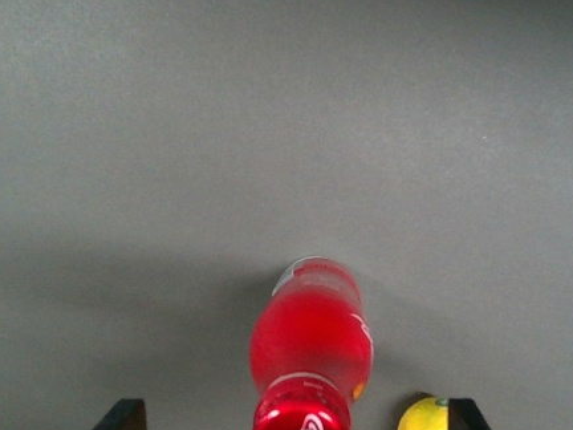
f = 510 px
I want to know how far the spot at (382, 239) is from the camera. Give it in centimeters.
Approximately 30.9 cm.

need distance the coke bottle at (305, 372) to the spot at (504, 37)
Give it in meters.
Approximately 0.249 m.

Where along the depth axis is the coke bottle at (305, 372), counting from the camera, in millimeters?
Approximately 141 mm.

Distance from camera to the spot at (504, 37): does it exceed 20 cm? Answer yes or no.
Yes.

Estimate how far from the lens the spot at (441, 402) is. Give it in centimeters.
Approximately 28.6 cm.

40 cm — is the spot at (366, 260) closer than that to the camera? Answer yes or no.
Yes.

